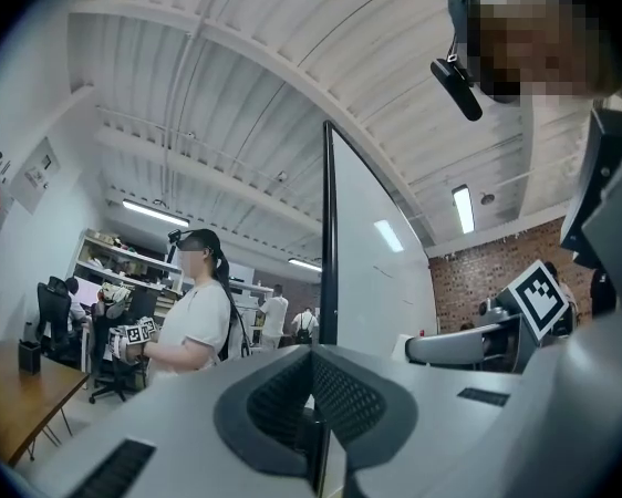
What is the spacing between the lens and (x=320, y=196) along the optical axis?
2.721 metres

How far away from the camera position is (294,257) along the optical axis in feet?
15.889

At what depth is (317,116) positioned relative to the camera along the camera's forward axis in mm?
1549

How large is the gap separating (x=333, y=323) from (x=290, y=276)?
15.935ft

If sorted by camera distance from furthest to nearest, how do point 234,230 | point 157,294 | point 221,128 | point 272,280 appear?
1. point 272,280
2. point 234,230
3. point 157,294
4. point 221,128

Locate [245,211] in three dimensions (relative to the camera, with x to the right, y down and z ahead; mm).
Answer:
(-1309, -750, 3181)

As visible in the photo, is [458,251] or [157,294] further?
[458,251]

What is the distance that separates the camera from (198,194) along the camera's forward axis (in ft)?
8.761

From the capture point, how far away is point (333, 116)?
1.346 m

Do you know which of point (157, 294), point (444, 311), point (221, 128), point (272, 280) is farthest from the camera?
point (272, 280)

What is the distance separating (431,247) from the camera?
344.6cm

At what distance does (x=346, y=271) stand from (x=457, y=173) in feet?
9.512

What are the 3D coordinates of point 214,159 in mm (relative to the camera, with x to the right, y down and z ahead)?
(-1362, -1281, 2040)

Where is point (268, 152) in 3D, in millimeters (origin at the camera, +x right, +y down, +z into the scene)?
(-546, -1260, 1979)

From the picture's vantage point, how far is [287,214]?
288.3 cm

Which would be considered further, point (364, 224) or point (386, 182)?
point (386, 182)

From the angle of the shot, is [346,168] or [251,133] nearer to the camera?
[346,168]

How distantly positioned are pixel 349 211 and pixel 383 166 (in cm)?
188.1

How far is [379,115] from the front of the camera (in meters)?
1.463

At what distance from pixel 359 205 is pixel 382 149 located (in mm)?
1938

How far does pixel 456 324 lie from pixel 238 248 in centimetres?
543.3

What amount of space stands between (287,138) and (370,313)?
6.977 ft

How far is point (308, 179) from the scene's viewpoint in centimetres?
240.9
